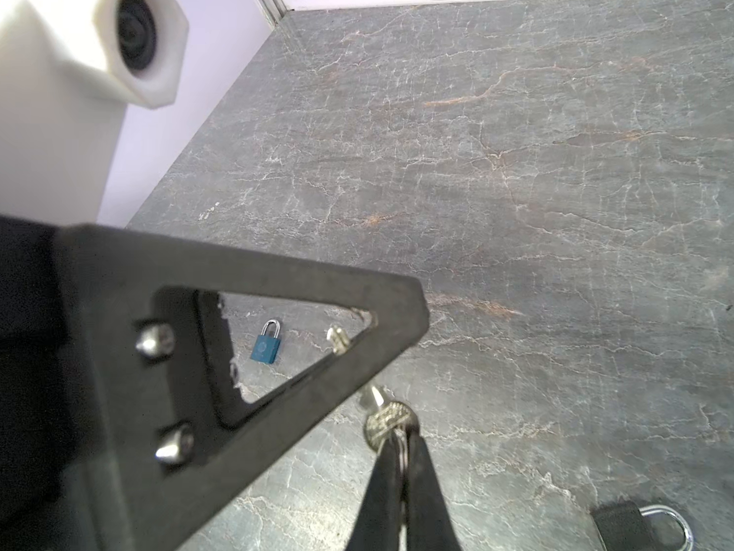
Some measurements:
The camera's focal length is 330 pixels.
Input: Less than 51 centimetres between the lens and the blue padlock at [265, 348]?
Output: Yep.
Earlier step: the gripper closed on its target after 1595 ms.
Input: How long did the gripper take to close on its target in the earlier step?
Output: 1595 ms
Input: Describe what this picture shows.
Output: A dark gripper holds a small metal key above a grey veined surface where a blue padlock and a black padlock are lying.
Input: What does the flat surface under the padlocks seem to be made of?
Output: It seems to be made of grey stone, or something patterned to look like it.
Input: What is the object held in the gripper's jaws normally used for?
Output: Opening a lock
